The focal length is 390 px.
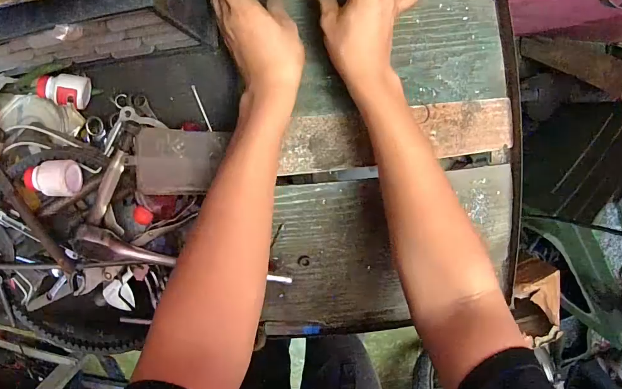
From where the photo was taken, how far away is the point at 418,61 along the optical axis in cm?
44.6

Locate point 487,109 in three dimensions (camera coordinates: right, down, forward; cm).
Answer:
(23.1, -10.3, 46.1)

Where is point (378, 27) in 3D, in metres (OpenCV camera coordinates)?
(0.069, -0.162, 0.357)

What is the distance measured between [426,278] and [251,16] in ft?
0.971

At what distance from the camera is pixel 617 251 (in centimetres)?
74.0

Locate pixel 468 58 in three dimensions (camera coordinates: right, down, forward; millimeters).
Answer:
(204, -164, 446)

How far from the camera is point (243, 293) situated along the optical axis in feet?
1.077

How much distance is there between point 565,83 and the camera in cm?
101.5

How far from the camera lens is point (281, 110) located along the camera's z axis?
363 mm

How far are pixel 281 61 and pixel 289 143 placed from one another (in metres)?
0.124

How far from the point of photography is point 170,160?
14.82 inches

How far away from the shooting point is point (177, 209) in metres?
0.398

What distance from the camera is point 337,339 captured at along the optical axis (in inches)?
26.92

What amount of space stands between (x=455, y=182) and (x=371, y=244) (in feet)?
0.440

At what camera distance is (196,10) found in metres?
0.358

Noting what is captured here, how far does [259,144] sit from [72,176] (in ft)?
0.687

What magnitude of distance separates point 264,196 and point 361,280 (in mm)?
211
